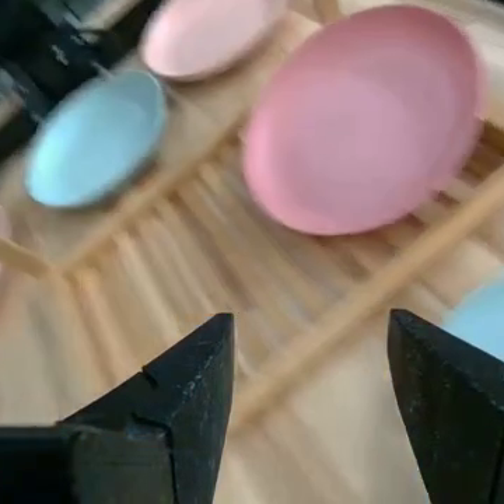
the pale blue-green plate @ (100,133) is the destination; in depth from the camera, the pink plate @ (361,135) goes farther
Horizontal move in the image needed to bring the pale blue-green plate @ (100,133) to the pink plate @ (361,135): right.
